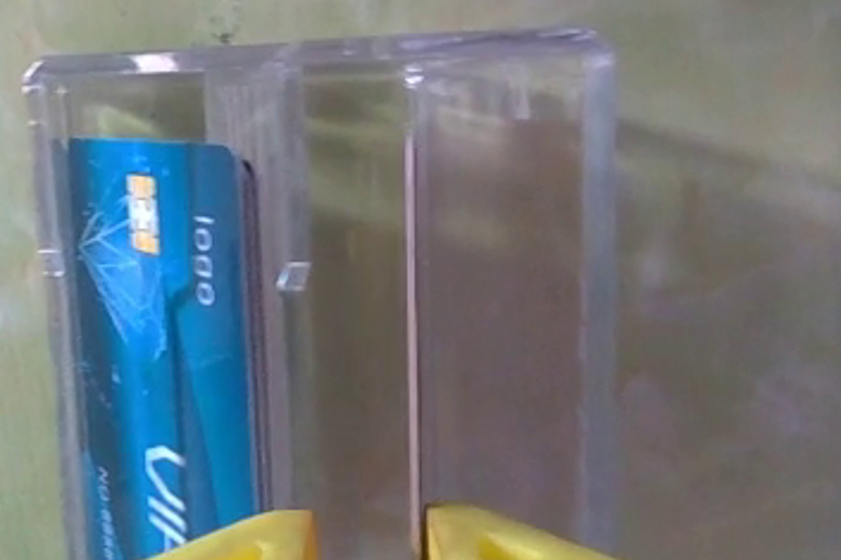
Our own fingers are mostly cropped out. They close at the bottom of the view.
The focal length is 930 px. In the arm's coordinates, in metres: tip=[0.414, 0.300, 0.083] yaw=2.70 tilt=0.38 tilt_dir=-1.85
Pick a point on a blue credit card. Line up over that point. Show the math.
Blue credit card: pixel (151, 341)
Spot straight below the gripper: (391, 379)
Error right in the picture ≈ -0.030 m
Error up in the picture ≈ 0.015 m
Picture right, in the arm's axes = (cos(yaw), sin(yaw)) = (cos(2.70), sin(2.70)) = (-0.904, 0.427)
Picture up, in the arm's axes = (-sin(yaw), cos(yaw)) = (-0.427, -0.904)
Move = error right · picture right + error up · picture up = -0.030 · (-0.904, 0.427) + 0.015 · (-0.427, -0.904) = (0.021, -0.026) m
Goal = tip + move = (0.414, 0.300) + (0.021, -0.026) = (0.435, 0.274) m
Length of the move = √(0.021² + (-0.026)²) = 0.033 m
Lined up to begin with (within 0.02 m)? 0.033 ≥ 0.02, so no
